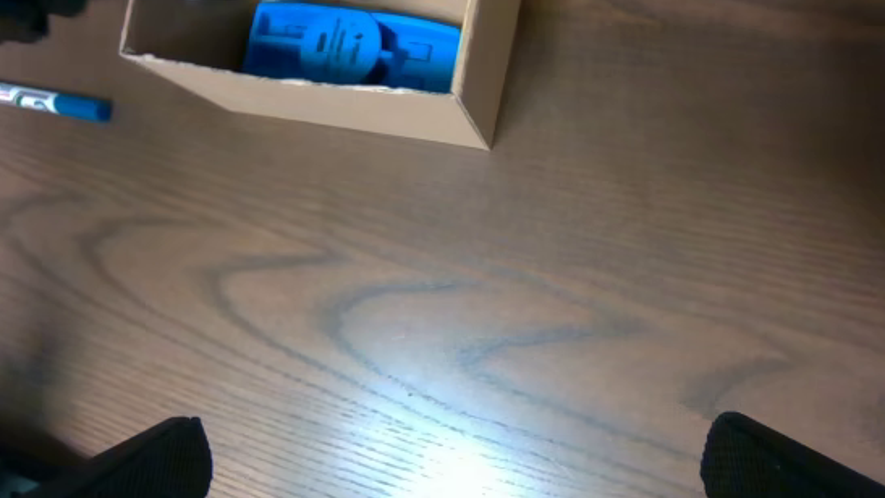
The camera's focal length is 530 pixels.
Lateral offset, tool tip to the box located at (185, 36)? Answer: left: 16.4 centimetres
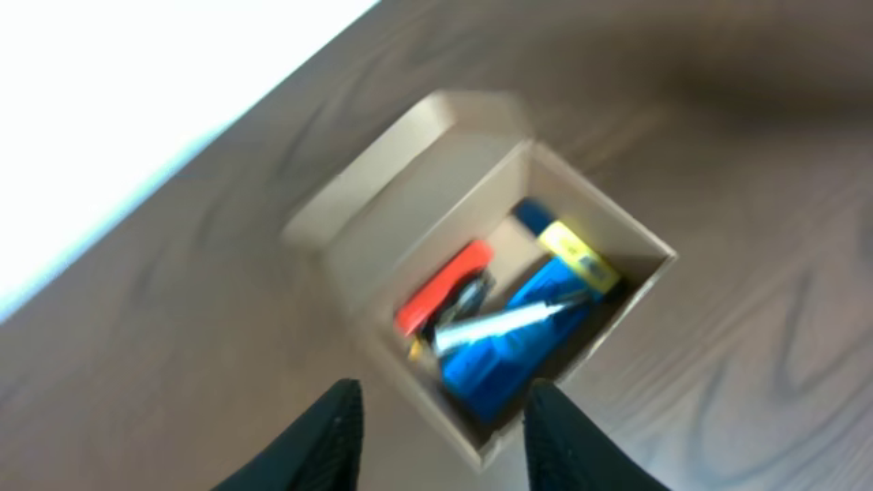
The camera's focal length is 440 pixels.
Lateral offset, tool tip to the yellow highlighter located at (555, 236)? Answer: right: 10.3 centimetres
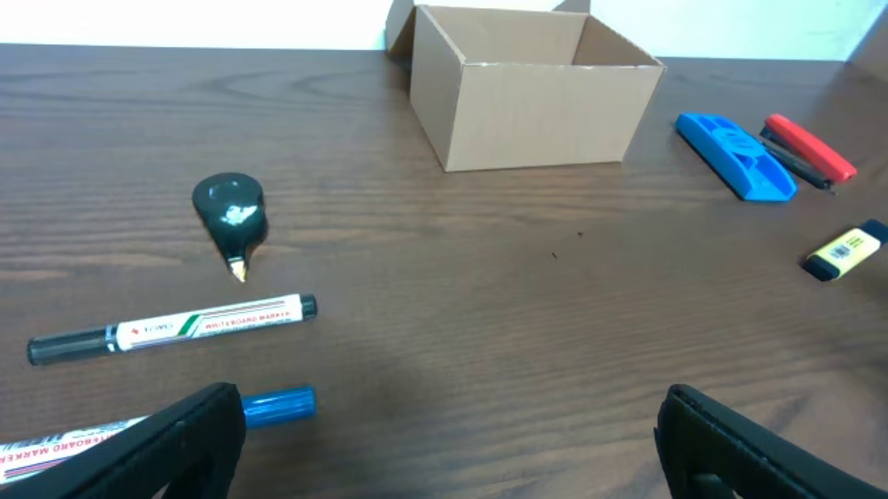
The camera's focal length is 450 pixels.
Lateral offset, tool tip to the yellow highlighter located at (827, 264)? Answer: right: 30.6 centimetres
